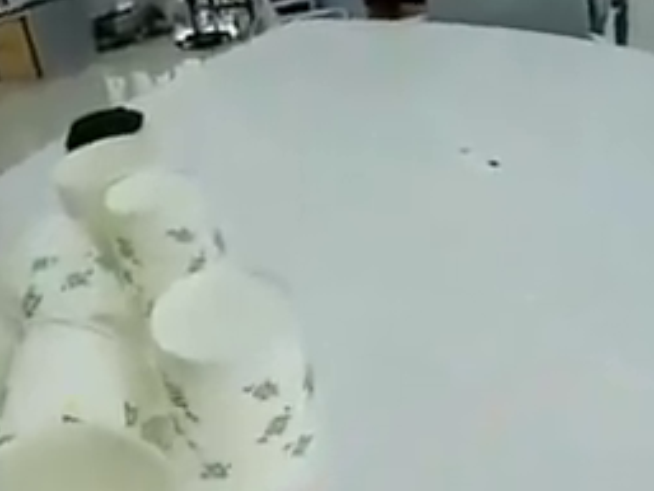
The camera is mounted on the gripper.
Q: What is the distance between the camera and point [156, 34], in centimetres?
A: 457.1 centimetres.
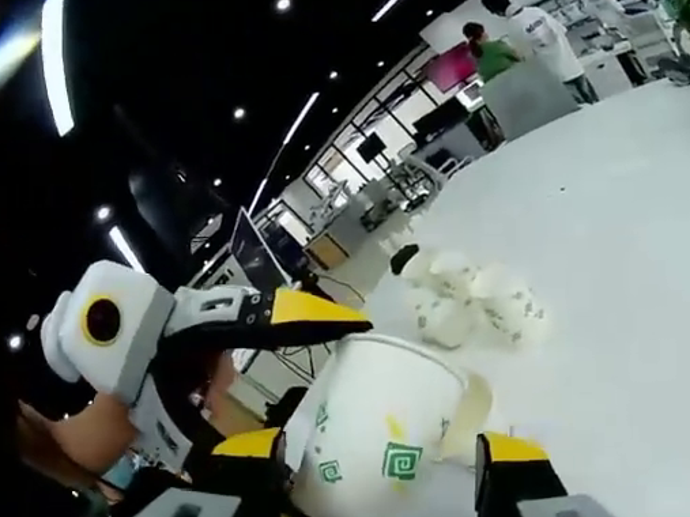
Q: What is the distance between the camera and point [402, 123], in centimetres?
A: 476.0 centimetres.
